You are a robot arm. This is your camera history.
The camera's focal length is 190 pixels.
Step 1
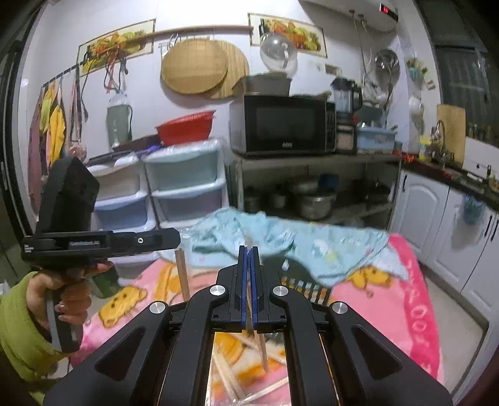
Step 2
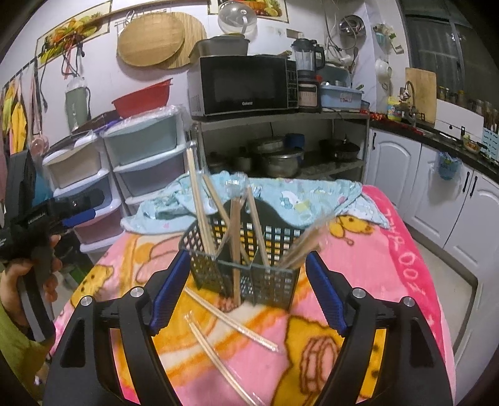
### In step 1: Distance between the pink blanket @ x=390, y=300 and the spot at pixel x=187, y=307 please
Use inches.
19

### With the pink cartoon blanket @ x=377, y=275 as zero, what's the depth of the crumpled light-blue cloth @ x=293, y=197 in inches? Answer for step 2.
9

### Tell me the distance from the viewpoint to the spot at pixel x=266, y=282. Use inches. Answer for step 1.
4

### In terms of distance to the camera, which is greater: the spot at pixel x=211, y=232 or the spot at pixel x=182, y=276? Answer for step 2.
spot at pixel x=211, y=232

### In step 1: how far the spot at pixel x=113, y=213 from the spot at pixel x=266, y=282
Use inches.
37

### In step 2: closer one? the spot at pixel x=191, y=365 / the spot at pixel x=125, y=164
spot at pixel x=191, y=365

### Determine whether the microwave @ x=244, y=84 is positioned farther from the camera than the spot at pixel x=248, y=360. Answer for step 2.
Yes.

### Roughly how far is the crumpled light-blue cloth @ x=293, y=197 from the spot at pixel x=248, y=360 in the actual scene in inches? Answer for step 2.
16

